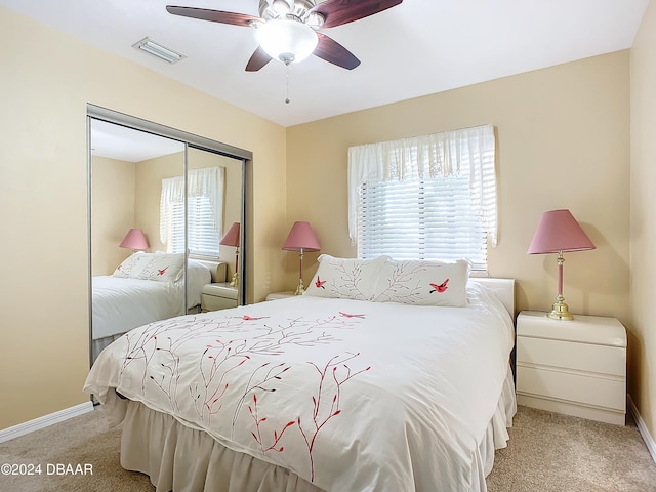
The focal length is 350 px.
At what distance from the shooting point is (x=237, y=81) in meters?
3.06

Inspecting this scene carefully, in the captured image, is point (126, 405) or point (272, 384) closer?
point (272, 384)

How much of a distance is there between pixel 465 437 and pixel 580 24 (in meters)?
2.59

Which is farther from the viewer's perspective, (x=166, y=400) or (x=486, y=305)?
(x=486, y=305)

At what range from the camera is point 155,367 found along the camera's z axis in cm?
160

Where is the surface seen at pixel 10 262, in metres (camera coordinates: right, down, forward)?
(-1.90, 0.10, 2.12)

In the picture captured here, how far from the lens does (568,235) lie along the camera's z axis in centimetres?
243

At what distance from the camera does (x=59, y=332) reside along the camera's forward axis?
234 centimetres

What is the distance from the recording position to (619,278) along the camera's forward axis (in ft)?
8.40

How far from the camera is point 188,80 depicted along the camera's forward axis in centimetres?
304

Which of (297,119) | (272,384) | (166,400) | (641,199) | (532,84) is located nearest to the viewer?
(272,384)

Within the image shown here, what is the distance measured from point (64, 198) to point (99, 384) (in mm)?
1324

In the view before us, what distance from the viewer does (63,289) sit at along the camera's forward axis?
7.73ft

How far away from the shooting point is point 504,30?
2.32 metres

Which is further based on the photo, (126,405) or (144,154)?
(144,154)

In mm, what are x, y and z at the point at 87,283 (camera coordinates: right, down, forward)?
(-1688, 263, 2488)

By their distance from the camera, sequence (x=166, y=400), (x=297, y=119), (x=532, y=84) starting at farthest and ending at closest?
(x=297, y=119) → (x=532, y=84) → (x=166, y=400)

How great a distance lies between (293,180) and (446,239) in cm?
192

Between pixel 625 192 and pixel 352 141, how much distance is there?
236 cm

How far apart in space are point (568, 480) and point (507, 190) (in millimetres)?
2066

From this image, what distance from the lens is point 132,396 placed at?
1652mm

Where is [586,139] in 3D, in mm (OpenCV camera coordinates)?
(1957, -802, 2680)

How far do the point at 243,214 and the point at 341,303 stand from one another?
179 centimetres
